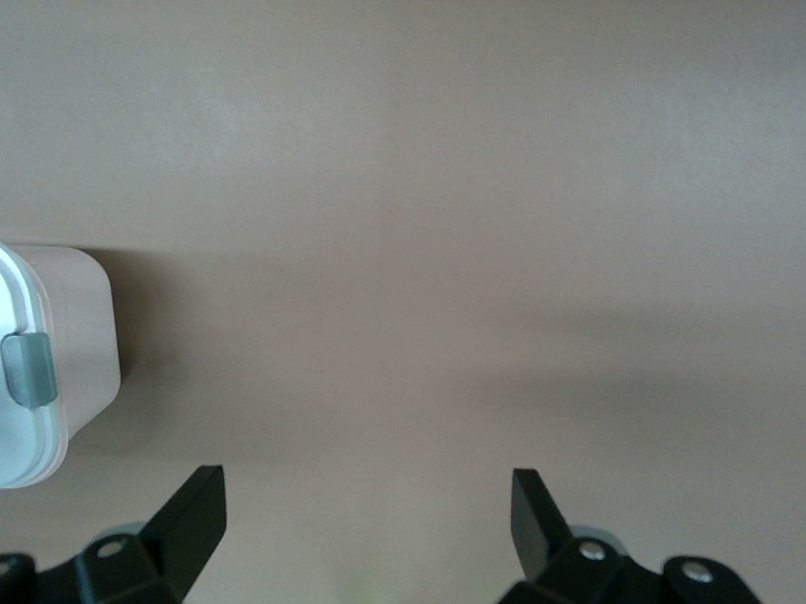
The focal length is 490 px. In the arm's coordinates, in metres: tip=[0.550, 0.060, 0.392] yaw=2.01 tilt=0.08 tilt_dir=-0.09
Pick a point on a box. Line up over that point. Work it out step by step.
Box: pixel (77, 326)
Going straight down, the gripper lands at: (407, 291)
Gap right in the picture: about -0.324 m
Gap up in the picture: about -0.017 m
Picture right, in the arm's axes = (cos(yaw), sin(yaw)) = (cos(2.01), sin(2.01)) = (-0.425, 0.905)
Picture up, in the arm's axes = (-sin(yaw), cos(yaw)) = (-0.905, -0.425)
Move = gap right * picture right + gap up * picture up = -0.324 * (-0.425, 0.905) + (-0.017) * (-0.905, -0.425) = (0.153, -0.286) m
Target = tip + move = (0.550, 0.060) + (0.153, -0.286) = (0.703, -0.226) m
Distance to move = sqrt(0.153^2 + (-0.286)^2) = 0.324 m
Lined up to begin with (within 0.02 m)? 0.324 >= 0.02, so no
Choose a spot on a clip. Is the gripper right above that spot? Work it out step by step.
Clip: pixel (28, 370)
Going straight down, the gripper lands at: (407, 291)
Gap right in the picture: about -0.321 m
Gap up in the picture: about -0.039 m
Picture right, in the arm's axes = (cos(yaw), sin(yaw)) = (cos(2.01), sin(2.01)) = (-0.425, 0.905)
Picture up, in the arm's axes = (-sin(yaw), cos(yaw)) = (-0.905, -0.425)
Move = gap right * picture right + gap up * picture up = -0.321 * (-0.425, 0.905) + (-0.039) * (-0.905, -0.425) = (0.172, -0.274) m
Target = tip + move = (0.550, 0.060) + (0.172, -0.274) = (0.722, -0.214) m
Distance to move = sqrt(0.172^2 + (-0.274)^2) = 0.324 m
Lined up (within 0.02 m)? 0.324 >= 0.02, so no
